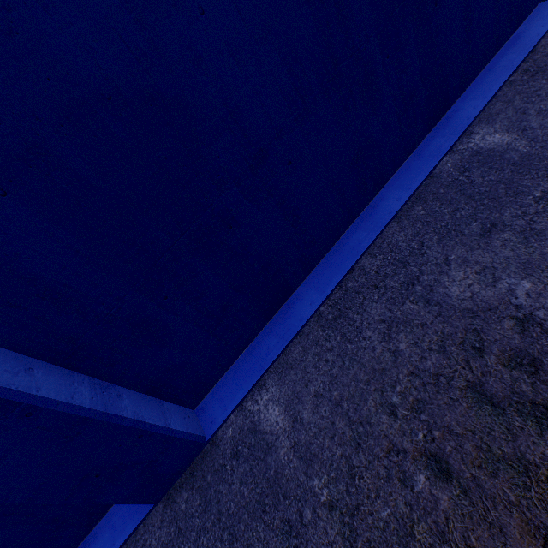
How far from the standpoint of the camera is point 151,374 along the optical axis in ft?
10.5

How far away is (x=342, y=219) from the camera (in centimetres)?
407

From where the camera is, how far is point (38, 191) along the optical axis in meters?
2.07

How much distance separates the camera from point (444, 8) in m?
3.68

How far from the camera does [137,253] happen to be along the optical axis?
263 centimetres

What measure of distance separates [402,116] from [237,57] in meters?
2.68

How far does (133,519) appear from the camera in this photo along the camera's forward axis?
3.35 m

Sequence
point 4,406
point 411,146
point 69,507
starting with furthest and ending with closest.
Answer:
point 411,146 > point 69,507 > point 4,406

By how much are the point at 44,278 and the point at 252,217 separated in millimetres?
2015

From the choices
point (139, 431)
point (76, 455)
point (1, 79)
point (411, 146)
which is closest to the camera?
point (1, 79)

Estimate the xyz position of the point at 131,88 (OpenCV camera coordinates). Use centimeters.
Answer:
(-112, -146, 216)

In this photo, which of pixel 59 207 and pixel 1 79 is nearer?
pixel 1 79

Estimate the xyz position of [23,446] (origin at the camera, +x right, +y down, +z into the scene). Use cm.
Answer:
(-202, 139, 221)

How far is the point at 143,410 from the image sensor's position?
298cm

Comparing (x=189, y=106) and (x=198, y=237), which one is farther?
(x=198, y=237)

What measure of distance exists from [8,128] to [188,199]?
1314 millimetres

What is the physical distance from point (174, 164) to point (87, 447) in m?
2.73

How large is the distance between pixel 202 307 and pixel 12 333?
1.66 metres

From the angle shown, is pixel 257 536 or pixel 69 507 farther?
pixel 69 507

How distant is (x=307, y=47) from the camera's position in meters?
2.83

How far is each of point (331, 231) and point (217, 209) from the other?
5.99 ft

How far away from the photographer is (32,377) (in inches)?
89.9

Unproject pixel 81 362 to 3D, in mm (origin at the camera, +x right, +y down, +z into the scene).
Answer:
(-1903, 877, 2713)
